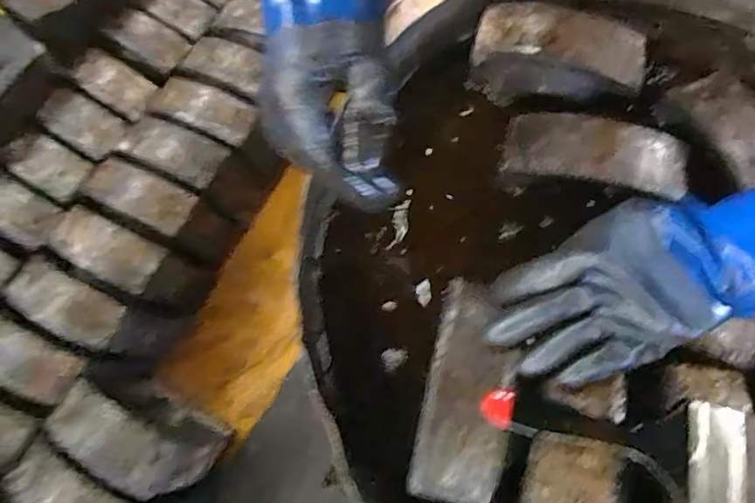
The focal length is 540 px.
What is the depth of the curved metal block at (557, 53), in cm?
51.2
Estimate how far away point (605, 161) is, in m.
0.450
